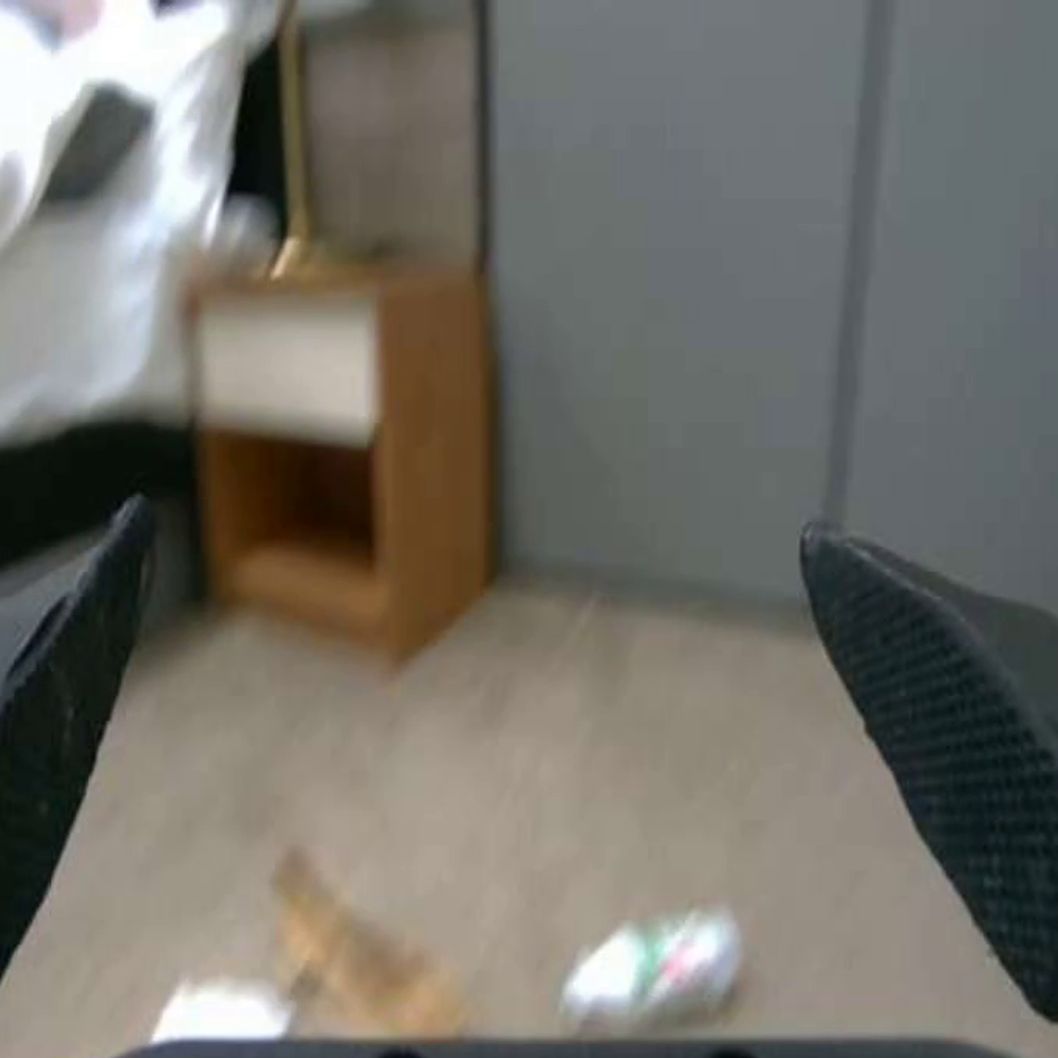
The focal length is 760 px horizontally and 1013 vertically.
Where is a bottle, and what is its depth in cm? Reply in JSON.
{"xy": [654, 967], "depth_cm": 55.6}
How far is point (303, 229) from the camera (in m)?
1.179
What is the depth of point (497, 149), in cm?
114.8
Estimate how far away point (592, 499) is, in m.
1.215
